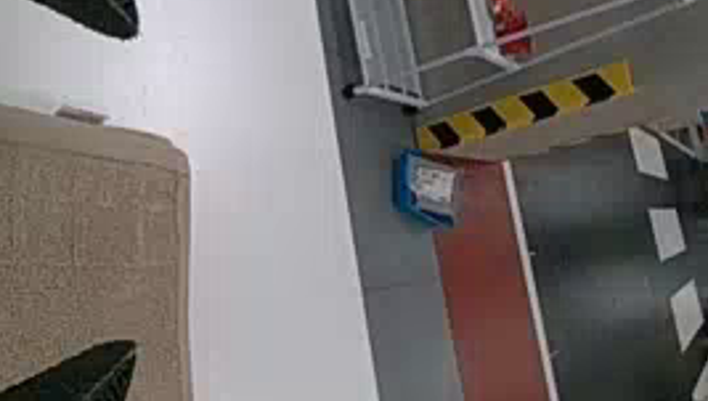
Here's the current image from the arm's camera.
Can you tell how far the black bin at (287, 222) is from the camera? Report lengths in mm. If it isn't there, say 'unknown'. unknown
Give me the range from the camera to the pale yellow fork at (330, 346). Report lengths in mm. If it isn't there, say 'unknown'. unknown
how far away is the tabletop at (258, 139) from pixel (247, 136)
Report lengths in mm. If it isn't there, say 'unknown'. ~9 millimetres
